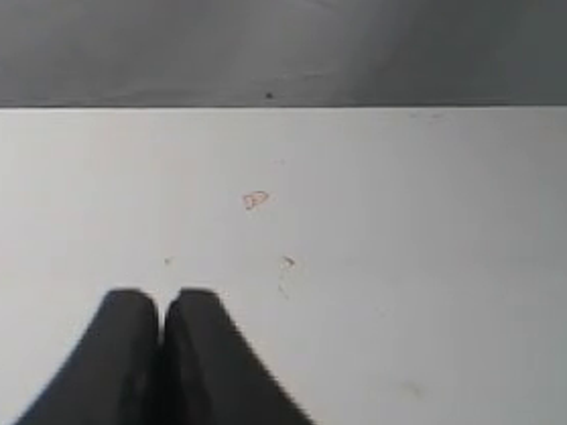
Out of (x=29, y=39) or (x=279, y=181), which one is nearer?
(x=279, y=181)

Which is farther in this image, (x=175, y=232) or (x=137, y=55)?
(x=137, y=55)

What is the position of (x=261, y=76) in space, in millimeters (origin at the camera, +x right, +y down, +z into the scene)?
(-22, -138, 1012)

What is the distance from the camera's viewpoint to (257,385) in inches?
3.70

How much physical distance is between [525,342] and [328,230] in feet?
0.40

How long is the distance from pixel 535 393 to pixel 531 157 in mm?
234

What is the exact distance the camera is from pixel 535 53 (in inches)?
40.95

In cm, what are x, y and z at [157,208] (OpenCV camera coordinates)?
(-7.2, -0.2, 56.9)

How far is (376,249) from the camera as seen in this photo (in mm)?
551

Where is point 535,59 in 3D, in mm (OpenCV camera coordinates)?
(250, -154, 1043)

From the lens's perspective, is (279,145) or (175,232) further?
(279,145)

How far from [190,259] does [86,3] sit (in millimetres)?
495

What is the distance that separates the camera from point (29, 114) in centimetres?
66.9

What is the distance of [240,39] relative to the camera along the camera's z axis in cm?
98.9

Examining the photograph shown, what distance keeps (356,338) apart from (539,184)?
0.20 metres

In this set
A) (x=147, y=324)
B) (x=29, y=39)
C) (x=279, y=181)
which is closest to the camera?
(x=147, y=324)

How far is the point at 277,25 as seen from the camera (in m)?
0.99

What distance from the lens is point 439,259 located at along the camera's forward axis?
0.55 metres

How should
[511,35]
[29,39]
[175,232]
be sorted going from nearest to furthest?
[175,232] → [29,39] → [511,35]

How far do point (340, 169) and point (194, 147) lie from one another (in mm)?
94

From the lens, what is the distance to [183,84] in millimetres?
1003

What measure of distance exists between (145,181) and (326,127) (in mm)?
145

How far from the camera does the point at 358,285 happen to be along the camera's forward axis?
0.52 m
